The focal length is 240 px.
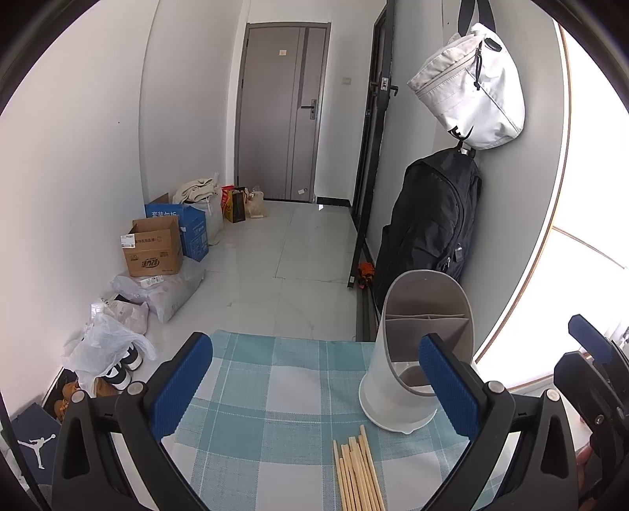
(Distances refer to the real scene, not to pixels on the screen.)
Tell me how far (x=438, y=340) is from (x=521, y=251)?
394mm

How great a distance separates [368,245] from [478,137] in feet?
3.944

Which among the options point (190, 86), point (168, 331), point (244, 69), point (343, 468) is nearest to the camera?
point (343, 468)

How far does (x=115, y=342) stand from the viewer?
1.900 ft

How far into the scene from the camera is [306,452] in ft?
0.727

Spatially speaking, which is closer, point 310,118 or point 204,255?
point 204,255

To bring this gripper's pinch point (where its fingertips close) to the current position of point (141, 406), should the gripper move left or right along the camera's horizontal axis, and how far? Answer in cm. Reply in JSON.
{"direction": "left", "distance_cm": 5.4}

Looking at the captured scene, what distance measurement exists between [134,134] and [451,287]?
1339 millimetres

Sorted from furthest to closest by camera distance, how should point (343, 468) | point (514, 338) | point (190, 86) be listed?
point (190, 86) > point (514, 338) > point (343, 468)

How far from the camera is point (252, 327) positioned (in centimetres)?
95.0

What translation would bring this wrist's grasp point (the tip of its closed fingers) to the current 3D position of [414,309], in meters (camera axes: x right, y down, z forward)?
(0.118, 0.014, 0.133)

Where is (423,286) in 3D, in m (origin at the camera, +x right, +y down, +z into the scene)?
(0.124, 0.021, 0.256)

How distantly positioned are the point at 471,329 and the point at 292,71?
8.366 feet

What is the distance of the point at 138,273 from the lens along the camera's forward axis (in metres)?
0.903

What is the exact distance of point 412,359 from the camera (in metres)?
0.257

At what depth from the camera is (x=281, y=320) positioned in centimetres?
100.3

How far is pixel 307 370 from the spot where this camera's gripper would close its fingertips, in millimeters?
228

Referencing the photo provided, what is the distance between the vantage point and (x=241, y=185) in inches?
96.24

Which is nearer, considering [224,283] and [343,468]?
[343,468]

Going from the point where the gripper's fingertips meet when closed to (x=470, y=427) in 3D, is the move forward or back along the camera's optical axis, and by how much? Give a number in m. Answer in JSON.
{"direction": "back", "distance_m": 0.076}

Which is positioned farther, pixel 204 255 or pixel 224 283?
pixel 204 255

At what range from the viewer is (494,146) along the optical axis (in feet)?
1.150

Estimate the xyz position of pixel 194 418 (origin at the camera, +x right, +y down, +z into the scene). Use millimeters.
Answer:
(-149, 187, 233)

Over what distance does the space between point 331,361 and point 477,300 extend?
35.8cm

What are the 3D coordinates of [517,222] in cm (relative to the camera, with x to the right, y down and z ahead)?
(37.9, -8.5, 32.8)

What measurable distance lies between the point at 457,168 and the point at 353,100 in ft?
6.744

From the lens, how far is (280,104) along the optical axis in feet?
6.489
